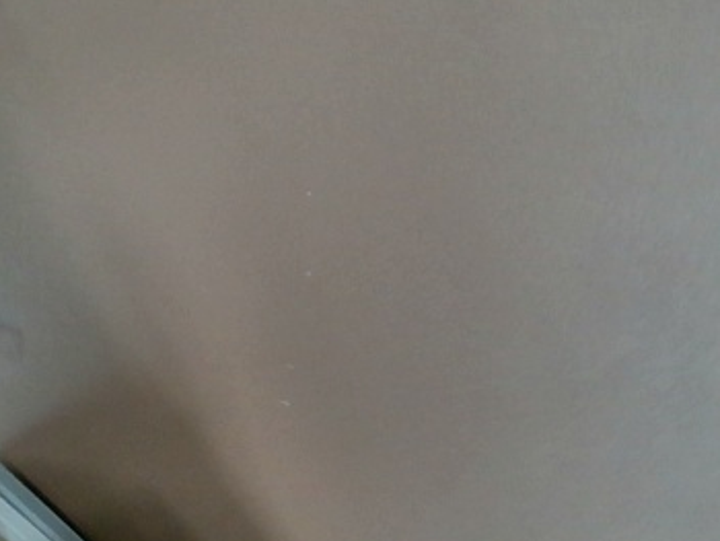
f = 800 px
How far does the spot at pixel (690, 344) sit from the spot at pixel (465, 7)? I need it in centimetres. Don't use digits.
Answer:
eighteen centimetres
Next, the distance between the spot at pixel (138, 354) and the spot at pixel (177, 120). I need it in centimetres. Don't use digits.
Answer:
fourteen centimetres
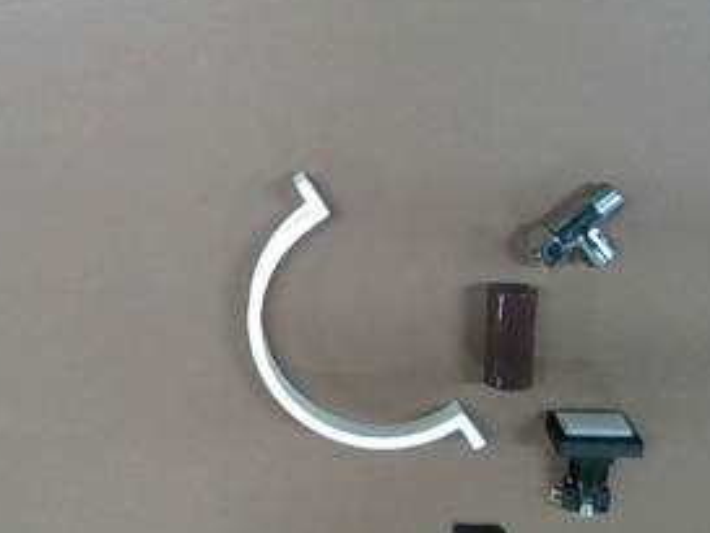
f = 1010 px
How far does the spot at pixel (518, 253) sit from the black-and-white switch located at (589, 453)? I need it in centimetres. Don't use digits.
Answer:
thirteen centimetres
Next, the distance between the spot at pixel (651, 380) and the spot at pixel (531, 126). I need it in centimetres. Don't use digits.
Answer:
eighteen centimetres
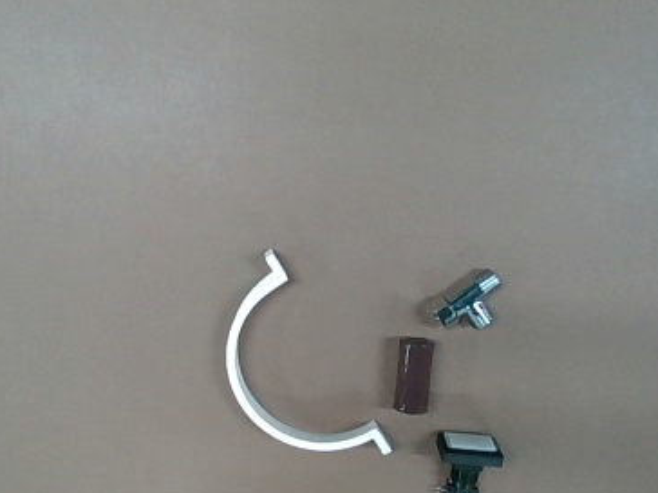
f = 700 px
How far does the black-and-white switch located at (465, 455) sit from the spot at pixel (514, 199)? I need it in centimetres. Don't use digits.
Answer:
twenty-two centimetres
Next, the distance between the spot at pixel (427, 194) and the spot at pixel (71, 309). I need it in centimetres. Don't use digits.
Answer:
thirty-two centimetres
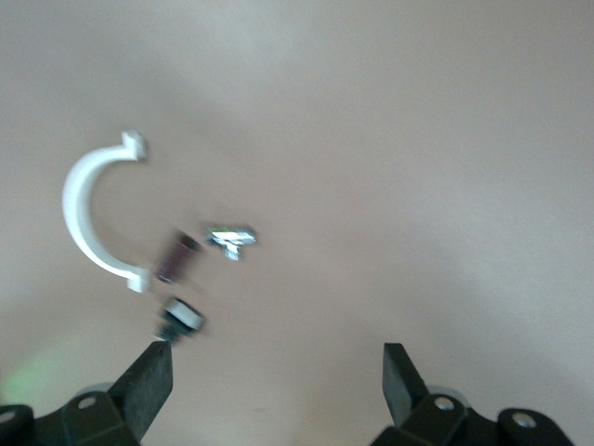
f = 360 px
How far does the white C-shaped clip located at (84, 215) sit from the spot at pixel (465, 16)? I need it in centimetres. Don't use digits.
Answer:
fifty-one centimetres
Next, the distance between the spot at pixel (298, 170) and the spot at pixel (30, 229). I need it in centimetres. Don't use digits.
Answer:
thirty-eight centimetres
